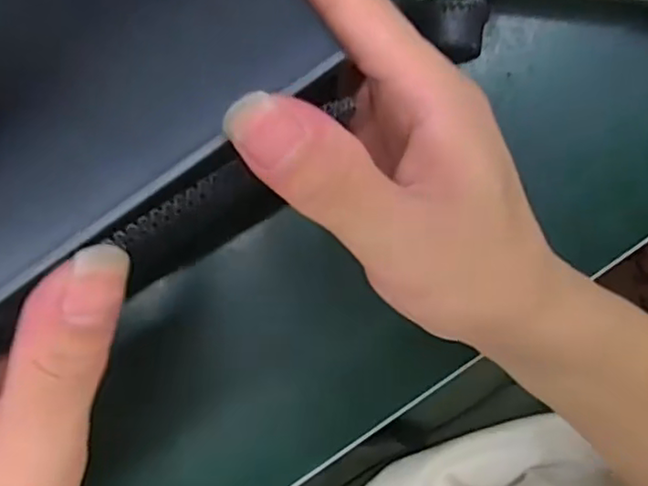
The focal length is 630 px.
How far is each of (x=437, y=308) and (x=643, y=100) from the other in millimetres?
192

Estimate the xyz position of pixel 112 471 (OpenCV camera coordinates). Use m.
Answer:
(-0.099, 0.108, 0.301)

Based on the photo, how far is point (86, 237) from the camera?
16.5cm

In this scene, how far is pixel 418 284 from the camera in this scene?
17.8 cm

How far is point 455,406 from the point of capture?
42.0 centimetres

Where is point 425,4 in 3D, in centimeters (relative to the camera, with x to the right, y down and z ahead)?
(4.4, -10.2, 26.4)

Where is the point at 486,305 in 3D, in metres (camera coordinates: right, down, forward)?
(0.050, 0.019, 0.188)

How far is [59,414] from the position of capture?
166 mm

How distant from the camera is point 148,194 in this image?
16.5 centimetres

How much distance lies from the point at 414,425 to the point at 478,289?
10.76 inches

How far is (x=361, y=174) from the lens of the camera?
0.17 m

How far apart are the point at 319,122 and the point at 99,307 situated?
74 mm

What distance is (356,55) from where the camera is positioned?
0.17 meters

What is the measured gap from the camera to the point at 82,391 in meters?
0.17

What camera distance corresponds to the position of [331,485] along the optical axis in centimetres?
44.4
